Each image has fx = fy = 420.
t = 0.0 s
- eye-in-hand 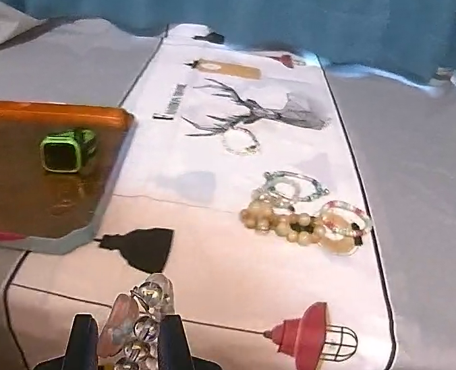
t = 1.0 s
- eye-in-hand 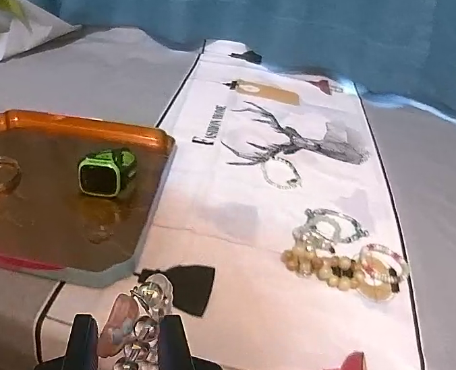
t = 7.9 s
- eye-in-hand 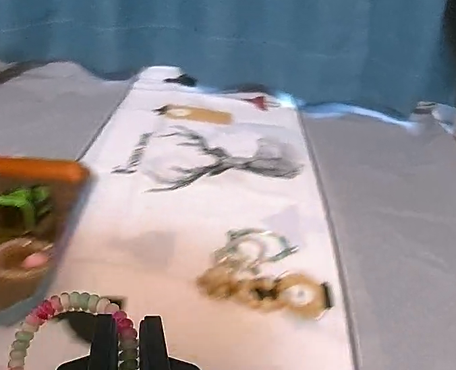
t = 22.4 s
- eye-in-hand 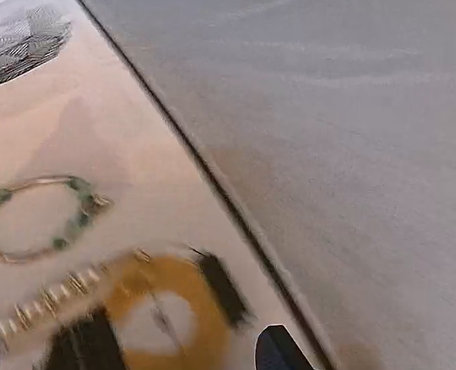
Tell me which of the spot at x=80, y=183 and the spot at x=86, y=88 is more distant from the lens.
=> the spot at x=86, y=88
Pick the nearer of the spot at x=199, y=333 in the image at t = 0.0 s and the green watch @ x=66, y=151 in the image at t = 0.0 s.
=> the spot at x=199, y=333 in the image at t = 0.0 s
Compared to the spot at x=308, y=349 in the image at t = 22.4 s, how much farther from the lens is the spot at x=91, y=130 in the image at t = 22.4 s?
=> about 7.6 centimetres
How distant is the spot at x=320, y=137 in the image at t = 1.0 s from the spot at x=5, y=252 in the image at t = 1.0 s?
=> about 45.1 centimetres
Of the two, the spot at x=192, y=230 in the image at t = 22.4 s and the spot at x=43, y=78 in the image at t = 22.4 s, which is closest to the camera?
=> the spot at x=192, y=230 in the image at t = 22.4 s
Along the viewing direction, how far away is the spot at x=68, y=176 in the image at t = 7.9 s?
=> about 48.3 centimetres
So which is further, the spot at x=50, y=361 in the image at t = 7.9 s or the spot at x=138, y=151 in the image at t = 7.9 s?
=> the spot at x=138, y=151 in the image at t = 7.9 s
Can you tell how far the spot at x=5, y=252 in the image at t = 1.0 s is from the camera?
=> about 33.3 centimetres
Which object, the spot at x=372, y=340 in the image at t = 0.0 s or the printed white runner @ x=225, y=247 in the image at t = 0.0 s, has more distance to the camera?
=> the printed white runner @ x=225, y=247 in the image at t = 0.0 s
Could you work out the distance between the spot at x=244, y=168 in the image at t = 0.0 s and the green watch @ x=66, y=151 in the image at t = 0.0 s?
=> about 19.7 centimetres
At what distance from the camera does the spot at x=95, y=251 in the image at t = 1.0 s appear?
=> about 35.4 centimetres
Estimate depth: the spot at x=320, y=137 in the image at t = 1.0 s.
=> about 60.2 centimetres
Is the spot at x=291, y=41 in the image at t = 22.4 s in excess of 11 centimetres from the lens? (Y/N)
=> Y
